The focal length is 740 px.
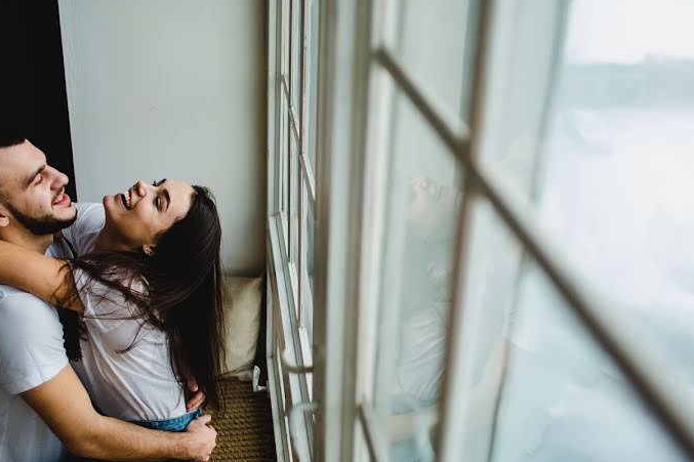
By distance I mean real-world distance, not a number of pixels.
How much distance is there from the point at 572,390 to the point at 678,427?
0.14 m

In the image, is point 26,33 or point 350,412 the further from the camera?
point 26,33

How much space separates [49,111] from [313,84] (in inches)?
39.7

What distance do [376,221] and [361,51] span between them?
0.63ft

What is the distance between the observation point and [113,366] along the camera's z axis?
5.65ft

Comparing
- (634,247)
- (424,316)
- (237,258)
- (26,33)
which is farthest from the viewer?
(237,258)

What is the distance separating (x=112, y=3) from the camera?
209cm

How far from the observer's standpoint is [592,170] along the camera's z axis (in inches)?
15.7

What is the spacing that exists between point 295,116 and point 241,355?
999 mm

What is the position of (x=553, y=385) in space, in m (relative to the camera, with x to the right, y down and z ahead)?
(0.13, 0.10, 0.47)

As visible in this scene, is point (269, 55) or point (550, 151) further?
point (269, 55)

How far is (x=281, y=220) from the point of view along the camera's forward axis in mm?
2210

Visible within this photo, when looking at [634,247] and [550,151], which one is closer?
[634,247]

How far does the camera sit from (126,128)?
2240 millimetres

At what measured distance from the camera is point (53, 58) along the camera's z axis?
212 centimetres

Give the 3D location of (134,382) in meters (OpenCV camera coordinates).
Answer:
(-0.50, 0.36, 1.74)

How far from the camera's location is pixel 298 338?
5.32 feet

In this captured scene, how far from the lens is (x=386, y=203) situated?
0.84 m

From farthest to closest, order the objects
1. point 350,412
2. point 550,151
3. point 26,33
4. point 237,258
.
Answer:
1. point 237,258
2. point 26,33
3. point 350,412
4. point 550,151

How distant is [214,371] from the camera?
1898mm

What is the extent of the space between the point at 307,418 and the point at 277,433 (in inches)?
21.8

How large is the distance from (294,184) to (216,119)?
59 cm

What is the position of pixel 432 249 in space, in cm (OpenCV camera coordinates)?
(8, 2, 71)
